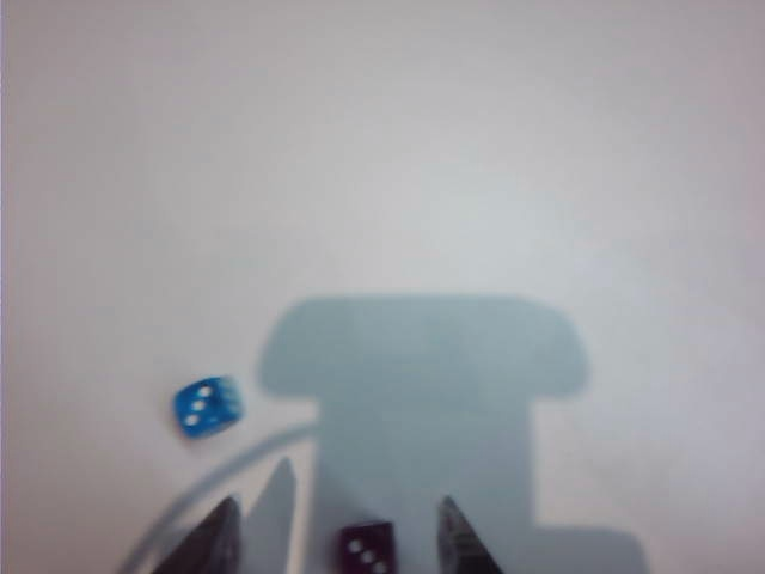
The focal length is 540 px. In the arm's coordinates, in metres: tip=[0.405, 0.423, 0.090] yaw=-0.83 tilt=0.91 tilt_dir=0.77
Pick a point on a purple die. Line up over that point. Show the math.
Purple die: pixel (367, 550)
Where the gripper would land: (359, 495)
Offset right in the image ≈ 0.003 m
Offset up in the image ≈ -0.011 m
Image right, in the arm's axes = (cos(yaw), sin(yaw)) = (cos(-0.83), sin(-0.83)) = (0.675, -0.738)
Image up, in the arm's axes = (-sin(yaw), cos(yaw)) = (0.738, 0.675)
Move = offset right × image right + offset up × image up = 0.003 × (0.675, -0.738) + (-0.011) × (0.738, 0.675) = (-0.006, -0.010) m
Goal = tip + move = (0.405, 0.423) + (-0.006, -0.010) = (0.399, 0.413) m
Distance to move = √((-0.006)² + (-0.010)²) = 0.012 m
Lined up already (within 0.02 m)? 0.012 < 0.02, so yes
